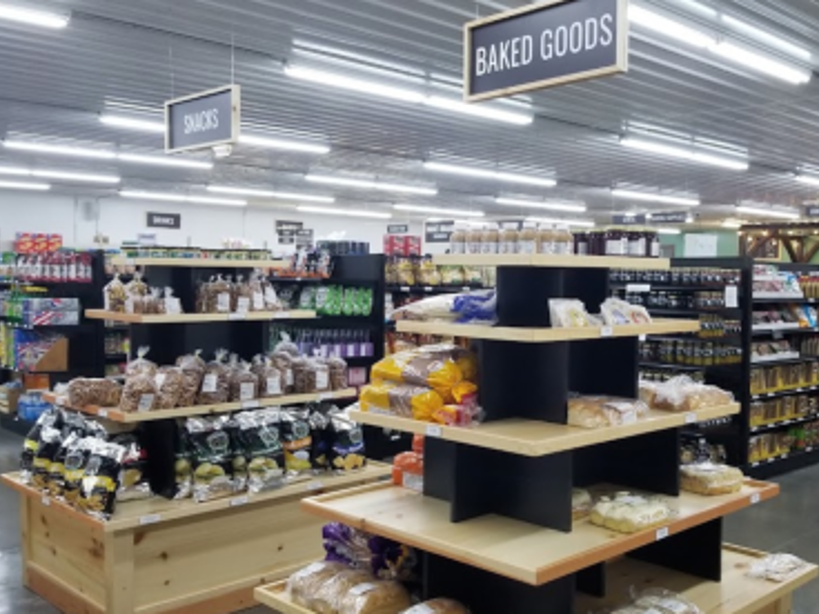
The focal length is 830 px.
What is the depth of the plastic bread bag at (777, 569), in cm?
353.5
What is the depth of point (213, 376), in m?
4.520
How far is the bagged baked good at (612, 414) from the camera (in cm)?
296.9
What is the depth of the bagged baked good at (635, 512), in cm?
299.2
